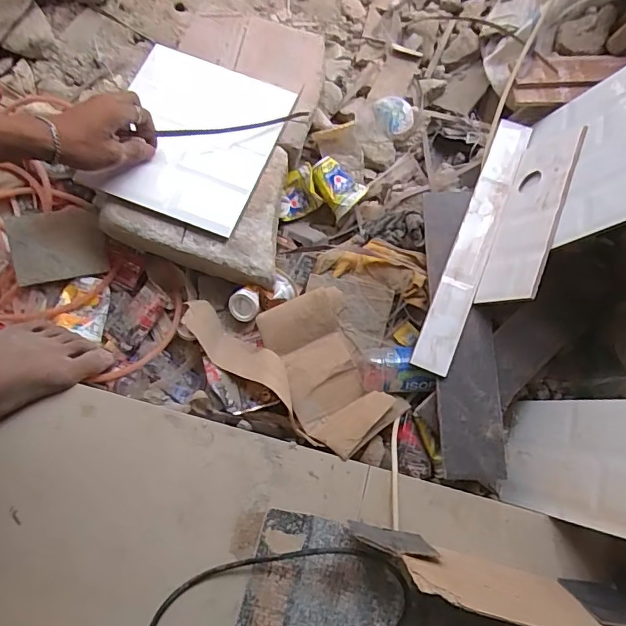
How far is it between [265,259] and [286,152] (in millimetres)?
177

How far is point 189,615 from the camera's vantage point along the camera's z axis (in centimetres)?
52.3

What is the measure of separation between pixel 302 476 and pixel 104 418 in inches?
9.81

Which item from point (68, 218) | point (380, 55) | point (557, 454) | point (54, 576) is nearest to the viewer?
point (54, 576)

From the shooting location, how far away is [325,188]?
0.74 m

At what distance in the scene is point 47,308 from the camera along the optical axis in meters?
0.69

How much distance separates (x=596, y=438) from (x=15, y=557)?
25.73 inches

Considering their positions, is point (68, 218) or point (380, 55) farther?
point (380, 55)

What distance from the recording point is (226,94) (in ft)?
2.33

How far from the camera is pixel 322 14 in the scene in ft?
2.82

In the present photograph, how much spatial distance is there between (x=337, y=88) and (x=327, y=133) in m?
0.10

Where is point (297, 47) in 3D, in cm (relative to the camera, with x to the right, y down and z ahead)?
(-2.3, -39.8, 72.7)

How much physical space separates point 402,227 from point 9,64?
25.29 inches

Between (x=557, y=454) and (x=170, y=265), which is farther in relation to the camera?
(x=170, y=265)

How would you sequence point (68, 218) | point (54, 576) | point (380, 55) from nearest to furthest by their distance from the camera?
point (54, 576) < point (68, 218) < point (380, 55)

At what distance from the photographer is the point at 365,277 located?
0.70m

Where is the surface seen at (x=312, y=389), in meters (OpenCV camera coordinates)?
(0.000, 0.102, 0.644)

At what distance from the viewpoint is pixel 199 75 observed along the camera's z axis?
2.308 ft

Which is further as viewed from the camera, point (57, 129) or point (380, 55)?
point (380, 55)

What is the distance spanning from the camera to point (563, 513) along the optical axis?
55.1cm

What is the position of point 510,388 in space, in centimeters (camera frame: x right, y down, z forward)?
(26.4, 10.1, 65.1)

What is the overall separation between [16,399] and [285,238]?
1.359ft

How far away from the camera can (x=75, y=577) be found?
530 millimetres
